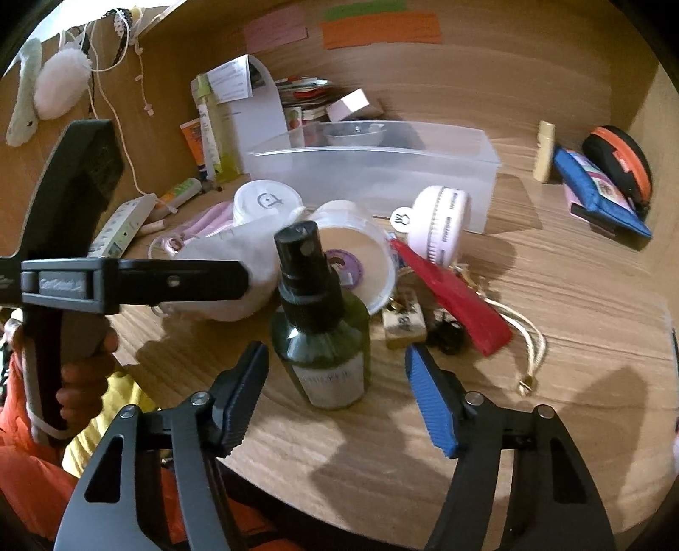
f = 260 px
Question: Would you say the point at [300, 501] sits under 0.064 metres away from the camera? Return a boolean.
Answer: False

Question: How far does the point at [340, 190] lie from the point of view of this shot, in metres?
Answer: About 0.251 metres.

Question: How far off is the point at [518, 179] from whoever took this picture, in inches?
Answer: About 12.2 inches.

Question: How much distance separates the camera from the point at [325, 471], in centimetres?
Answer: About 10.0 centimetres.

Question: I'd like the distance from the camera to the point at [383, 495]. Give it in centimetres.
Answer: About 8.7 centimetres.

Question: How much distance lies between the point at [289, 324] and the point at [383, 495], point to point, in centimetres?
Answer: About 8.9 centimetres.

